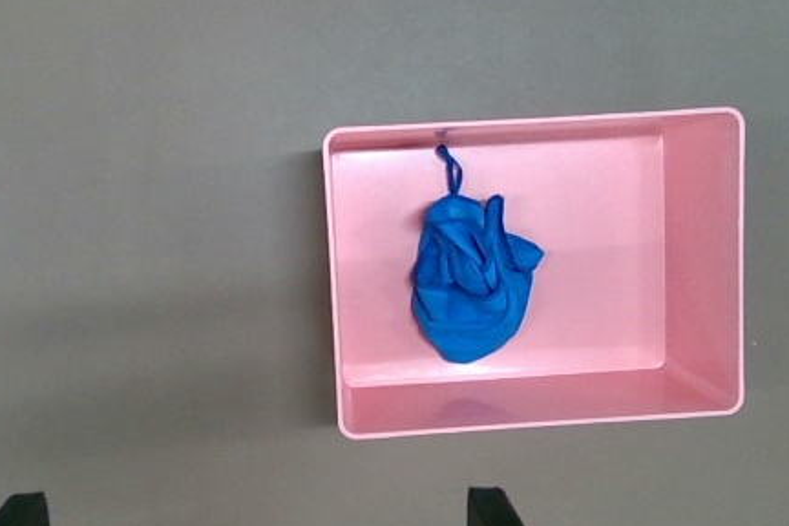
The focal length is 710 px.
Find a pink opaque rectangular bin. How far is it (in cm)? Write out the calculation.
Location: (627, 198)
Opposite edges: (330, 284), (742, 262)
Size in pixels = √((742 − 330)² + (284 − 262)²) = 413 px
Physical size ≈ 33.2 cm
Depth = focal length × physical size ÷ size in pixels = 710 × 33.2 ÷ 413 = 57.1 cm
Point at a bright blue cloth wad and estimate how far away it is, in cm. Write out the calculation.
Location: (473, 269)
Opposite edges: (458, 363), (490, 200)
Size in pixels = √((490 − 458)² + (363 − 200)²) = 166 px
Physical size ≈ 14.6 cm
Depth = focal length × physical size ÷ size in pixels = 710 × 14.6 ÷ 166 = 62.4 cm
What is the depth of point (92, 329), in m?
0.637
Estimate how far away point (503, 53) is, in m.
0.617
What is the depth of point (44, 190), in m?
0.625
